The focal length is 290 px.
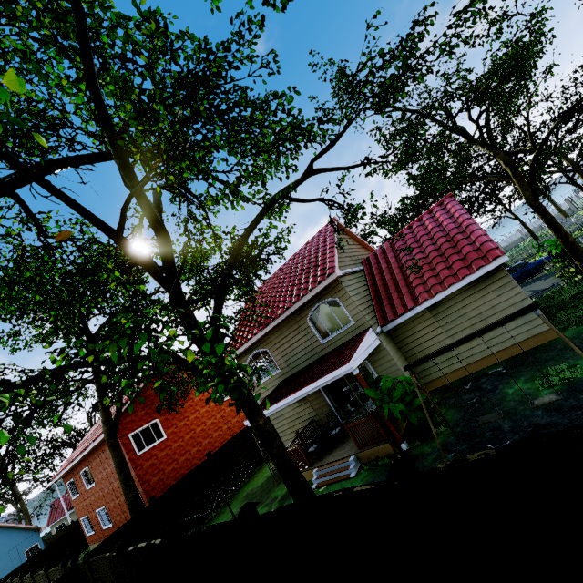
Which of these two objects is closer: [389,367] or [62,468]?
[389,367]

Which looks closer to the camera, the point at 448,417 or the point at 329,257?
the point at 448,417

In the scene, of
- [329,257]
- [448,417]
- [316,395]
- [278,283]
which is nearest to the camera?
[448,417]

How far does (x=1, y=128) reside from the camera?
8.04ft

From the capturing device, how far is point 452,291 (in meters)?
11.0

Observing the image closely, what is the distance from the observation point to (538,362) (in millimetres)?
9172

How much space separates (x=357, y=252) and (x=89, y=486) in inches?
1002

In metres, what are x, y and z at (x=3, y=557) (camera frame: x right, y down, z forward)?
(-27.26, 25.11, 27.56)

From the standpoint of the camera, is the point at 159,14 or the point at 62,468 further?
the point at 62,468

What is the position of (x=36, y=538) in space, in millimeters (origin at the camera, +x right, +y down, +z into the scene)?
(-27404, 26620, 31375)

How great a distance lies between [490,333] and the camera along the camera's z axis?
11.0 m

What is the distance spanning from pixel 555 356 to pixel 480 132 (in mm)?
10864

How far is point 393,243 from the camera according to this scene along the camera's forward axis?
1497cm

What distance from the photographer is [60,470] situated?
73.4 ft

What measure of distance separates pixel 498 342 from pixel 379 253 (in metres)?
6.65

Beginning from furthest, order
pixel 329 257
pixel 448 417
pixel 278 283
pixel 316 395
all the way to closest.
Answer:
pixel 278 283 > pixel 316 395 > pixel 329 257 > pixel 448 417

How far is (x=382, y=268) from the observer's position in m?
14.7

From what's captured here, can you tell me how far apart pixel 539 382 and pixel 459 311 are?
3.76 m

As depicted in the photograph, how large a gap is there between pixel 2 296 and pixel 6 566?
112 feet

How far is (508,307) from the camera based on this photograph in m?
10.5

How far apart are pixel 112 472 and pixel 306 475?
15151 mm

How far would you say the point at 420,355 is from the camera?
40.7ft

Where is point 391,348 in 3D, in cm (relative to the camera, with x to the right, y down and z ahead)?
(422, 241, 1234)
